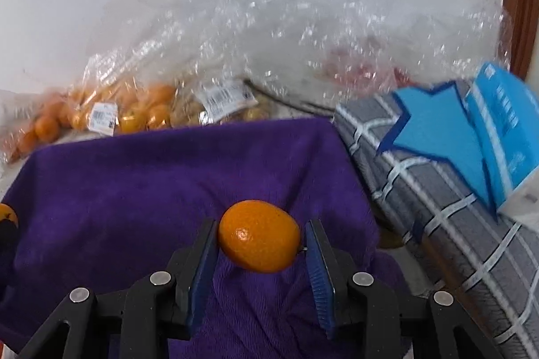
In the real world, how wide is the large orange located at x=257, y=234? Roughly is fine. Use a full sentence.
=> The width of the large orange located at x=257, y=234 is 0.03 m.
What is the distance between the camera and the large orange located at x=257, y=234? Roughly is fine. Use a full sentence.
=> In this image, the depth of the large orange located at x=257, y=234 is roughly 0.10 m.
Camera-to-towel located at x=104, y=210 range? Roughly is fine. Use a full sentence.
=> Along the camera's viewing axis, the towel located at x=104, y=210 is 0.21 m out.
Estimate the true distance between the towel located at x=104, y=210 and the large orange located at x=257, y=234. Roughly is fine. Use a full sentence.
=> The segment joining the towel located at x=104, y=210 and the large orange located at x=257, y=234 has a length of 0.18 m.
